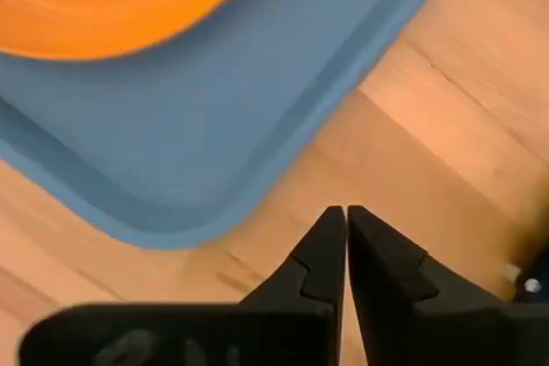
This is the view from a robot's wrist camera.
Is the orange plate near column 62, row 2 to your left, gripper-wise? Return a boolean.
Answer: true
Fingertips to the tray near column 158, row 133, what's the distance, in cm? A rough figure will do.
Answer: 18 cm
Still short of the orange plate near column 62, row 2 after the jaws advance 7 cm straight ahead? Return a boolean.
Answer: true
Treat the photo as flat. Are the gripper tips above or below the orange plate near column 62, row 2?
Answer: below
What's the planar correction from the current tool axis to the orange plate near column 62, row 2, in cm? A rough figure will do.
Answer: left: 16 cm and up: 6 cm
